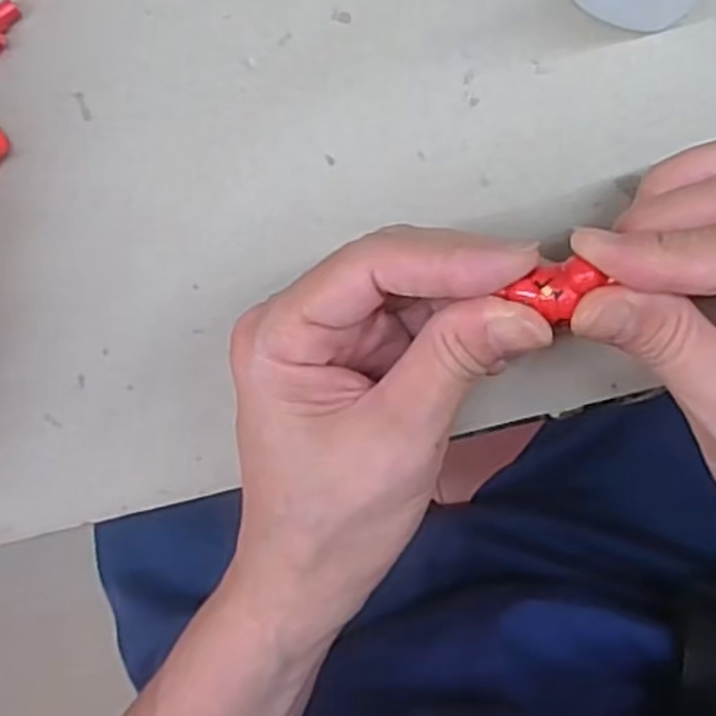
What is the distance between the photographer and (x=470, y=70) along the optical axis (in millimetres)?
258

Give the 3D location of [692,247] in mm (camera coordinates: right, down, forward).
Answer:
(79, -26, 192)

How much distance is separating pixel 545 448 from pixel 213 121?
0.897 feet

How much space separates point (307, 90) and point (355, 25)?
2.7 centimetres

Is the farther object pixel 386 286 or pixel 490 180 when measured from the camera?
pixel 490 180

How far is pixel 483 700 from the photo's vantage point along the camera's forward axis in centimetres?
32.6

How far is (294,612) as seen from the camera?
0.234 meters

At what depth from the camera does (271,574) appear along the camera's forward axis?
230mm

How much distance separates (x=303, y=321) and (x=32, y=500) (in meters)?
0.133

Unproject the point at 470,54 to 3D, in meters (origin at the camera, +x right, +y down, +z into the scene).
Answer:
(0.036, -0.098, 0.258)

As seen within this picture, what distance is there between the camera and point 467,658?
1.164 ft

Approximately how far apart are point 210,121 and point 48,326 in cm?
8.8

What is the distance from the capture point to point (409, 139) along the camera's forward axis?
262 mm

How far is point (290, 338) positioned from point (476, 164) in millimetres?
93

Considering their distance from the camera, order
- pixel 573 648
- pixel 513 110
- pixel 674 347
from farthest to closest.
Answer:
pixel 573 648 → pixel 513 110 → pixel 674 347

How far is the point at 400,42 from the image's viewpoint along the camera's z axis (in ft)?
0.850

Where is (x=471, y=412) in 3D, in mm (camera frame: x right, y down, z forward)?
(37, 17, 268)

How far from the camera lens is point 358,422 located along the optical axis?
21.5 cm

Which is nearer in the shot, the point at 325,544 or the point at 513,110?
the point at 325,544

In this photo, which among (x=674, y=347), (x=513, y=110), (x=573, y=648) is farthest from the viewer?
(x=573, y=648)

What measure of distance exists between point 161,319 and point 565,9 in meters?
0.166

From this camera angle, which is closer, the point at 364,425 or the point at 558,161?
the point at 364,425

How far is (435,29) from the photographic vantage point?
0.257 m
